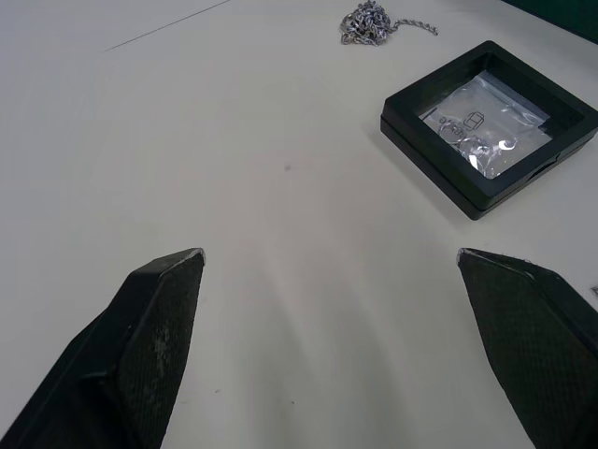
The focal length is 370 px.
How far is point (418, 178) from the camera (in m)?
0.181
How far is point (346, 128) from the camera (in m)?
0.201
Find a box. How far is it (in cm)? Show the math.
Position in the image: (572, 125)
Endpoints: (429, 178), (536, 71)
Span in pixels = sqrt((536 - 429)^2 + (178 - 71)^2) = 151 px
True span: about 7.4 cm
Depth = focal length * true span / span in pixels = 370 * 7.4 / 151 = 18.1 cm
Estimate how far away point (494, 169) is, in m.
0.170
